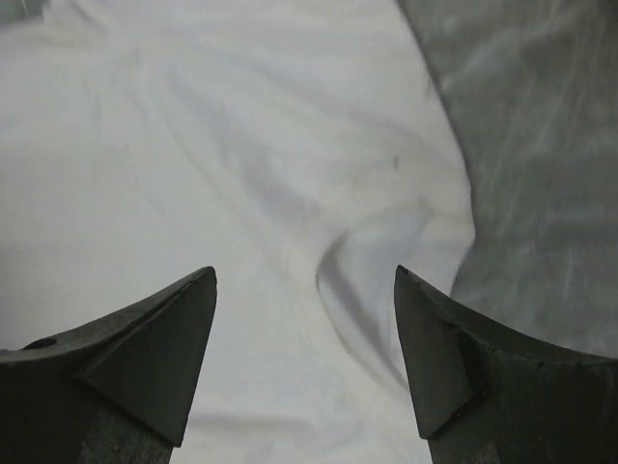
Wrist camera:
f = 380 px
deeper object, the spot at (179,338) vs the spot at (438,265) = The spot at (438,265)
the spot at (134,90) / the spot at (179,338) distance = 0.225 meters
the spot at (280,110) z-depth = 0.250 meters
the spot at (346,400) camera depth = 0.265 meters
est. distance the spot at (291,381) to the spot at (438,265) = 0.132 meters
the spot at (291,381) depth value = 0.272 meters
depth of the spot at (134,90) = 0.270 meters
